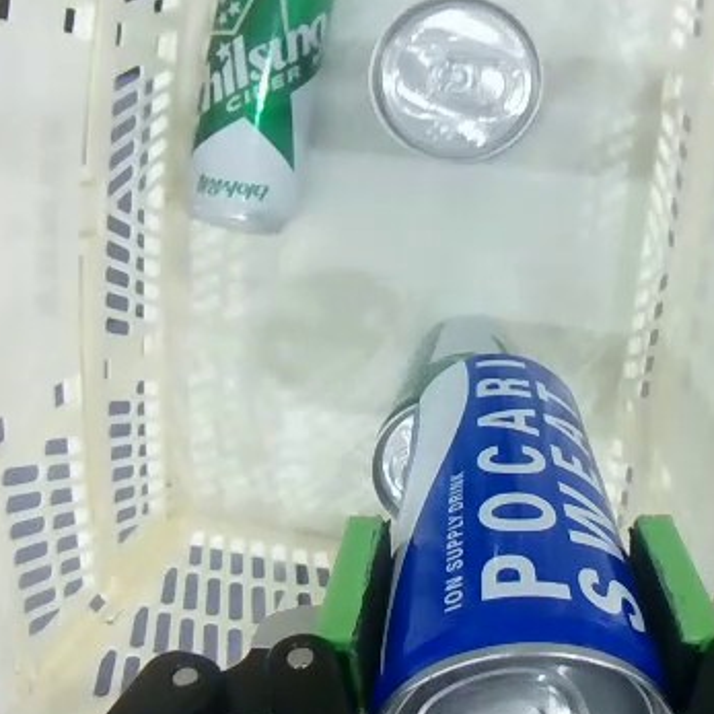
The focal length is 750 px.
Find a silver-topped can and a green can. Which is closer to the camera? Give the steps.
Silver-topped can: at (457, 77), depth ≈ 21.3 cm
Green can: at (258, 81), depth ≈ 28.9 cm
Comparison: 21.3 < 28.9
Answer: silver-topped can
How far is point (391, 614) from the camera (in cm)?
12.2
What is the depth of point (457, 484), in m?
0.148
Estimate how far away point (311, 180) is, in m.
0.348
